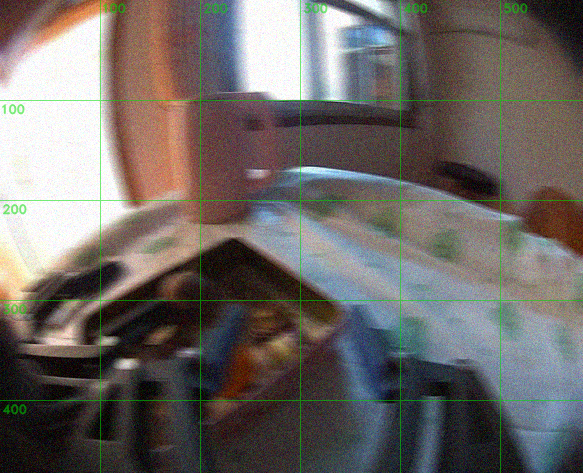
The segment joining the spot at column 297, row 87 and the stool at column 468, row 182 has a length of 1476 mm.
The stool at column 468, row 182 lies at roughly 1343 mm from the camera.
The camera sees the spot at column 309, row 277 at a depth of 240 mm.
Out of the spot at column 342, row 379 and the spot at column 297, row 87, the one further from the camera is the spot at column 297, row 87.
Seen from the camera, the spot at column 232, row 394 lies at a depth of 126 mm.
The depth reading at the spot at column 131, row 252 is 301 mm.
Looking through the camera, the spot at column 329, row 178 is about 356 mm away.
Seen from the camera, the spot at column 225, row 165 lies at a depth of 320 mm.
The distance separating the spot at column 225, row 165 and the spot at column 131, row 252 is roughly 213 mm.
